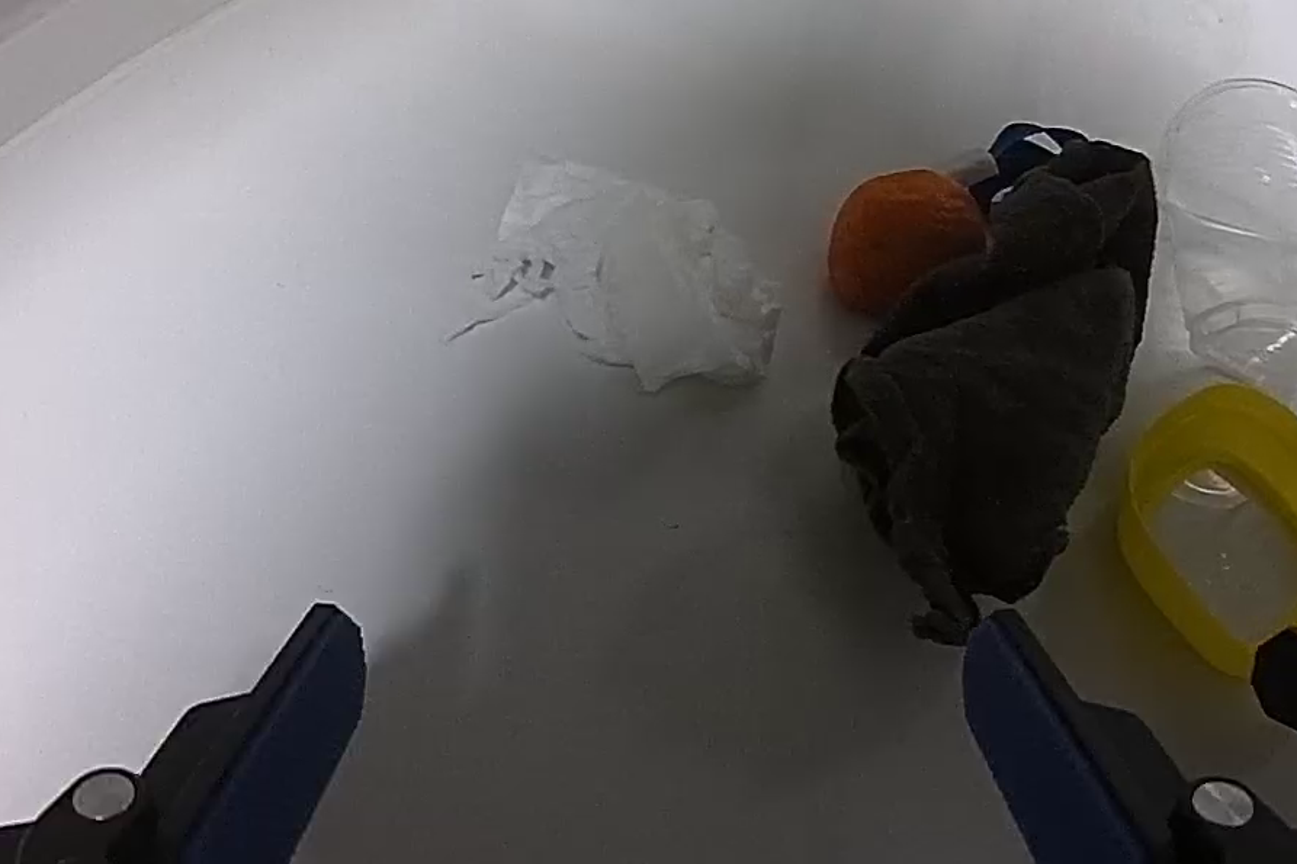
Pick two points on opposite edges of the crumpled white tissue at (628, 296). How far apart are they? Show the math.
Real size ≈ 4.8 cm
Endpoints: (607, 367), (662, 189)
Apparent size = √((662 - 607)² + (367 - 189)²) = 186 px
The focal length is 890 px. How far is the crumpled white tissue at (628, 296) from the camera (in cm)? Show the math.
Depth = focal length · real size / apparent size = 890 · 4.8 / 186 = 23.0 cm
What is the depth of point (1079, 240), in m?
0.178
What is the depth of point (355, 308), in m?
0.225
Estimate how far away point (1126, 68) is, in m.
0.338
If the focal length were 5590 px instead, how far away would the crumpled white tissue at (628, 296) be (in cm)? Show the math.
Depth = focal length · real size / apparent size = 5590 · 4.8 / 186 = 144.3 cm
